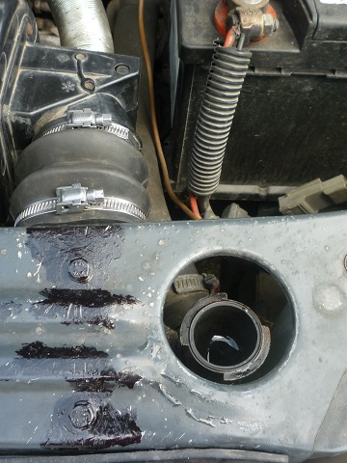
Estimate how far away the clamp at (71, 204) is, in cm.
35.7
